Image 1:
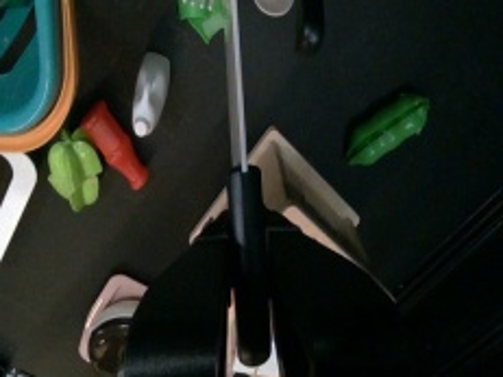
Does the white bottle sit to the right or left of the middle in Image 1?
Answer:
left
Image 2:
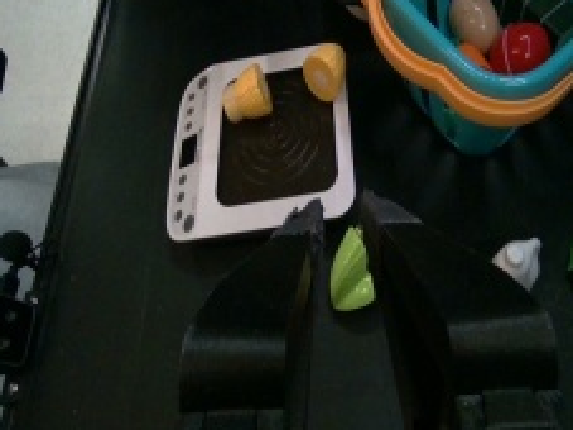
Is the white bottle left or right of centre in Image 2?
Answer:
right
